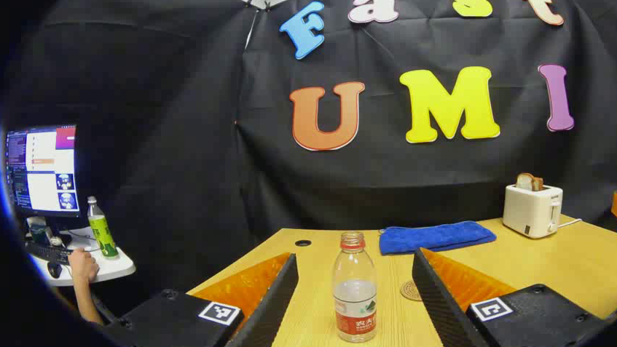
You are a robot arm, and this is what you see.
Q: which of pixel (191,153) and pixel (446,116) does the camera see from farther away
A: pixel (191,153)
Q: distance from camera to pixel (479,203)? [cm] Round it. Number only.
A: 63
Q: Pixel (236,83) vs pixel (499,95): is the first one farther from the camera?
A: yes
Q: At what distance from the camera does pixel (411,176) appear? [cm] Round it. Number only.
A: 69
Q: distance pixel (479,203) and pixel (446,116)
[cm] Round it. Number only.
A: 36
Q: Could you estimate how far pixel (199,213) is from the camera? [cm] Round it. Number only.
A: 77
